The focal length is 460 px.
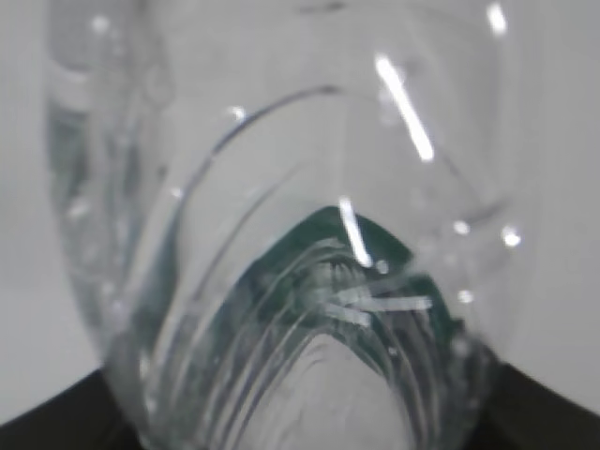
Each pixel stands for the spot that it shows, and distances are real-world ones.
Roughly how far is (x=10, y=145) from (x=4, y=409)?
0.619 ft

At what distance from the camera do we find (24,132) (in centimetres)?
27.3

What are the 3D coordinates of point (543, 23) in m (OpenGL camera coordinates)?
(0.164, 0.125, -0.315)

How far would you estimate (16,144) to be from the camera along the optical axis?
0.271 meters

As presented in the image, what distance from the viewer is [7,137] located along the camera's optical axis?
265 mm

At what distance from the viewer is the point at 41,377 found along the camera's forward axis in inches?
13.65

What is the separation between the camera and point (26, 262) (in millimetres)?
301

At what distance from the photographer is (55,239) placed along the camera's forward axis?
1.036 ft

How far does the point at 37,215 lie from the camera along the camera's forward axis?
29.8 centimetres

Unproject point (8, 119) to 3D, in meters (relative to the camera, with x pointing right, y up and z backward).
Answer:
(-0.166, 0.050, -0.262)

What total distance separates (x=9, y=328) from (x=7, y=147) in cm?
12.4

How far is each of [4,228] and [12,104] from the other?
0.075 m

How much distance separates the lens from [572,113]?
0.307 meters

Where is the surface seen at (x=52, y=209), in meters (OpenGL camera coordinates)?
(-0.164, -0.001, -0.305)

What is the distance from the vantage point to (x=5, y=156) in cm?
26.7

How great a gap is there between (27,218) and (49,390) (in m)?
0.150

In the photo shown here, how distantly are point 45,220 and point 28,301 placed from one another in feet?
0.192
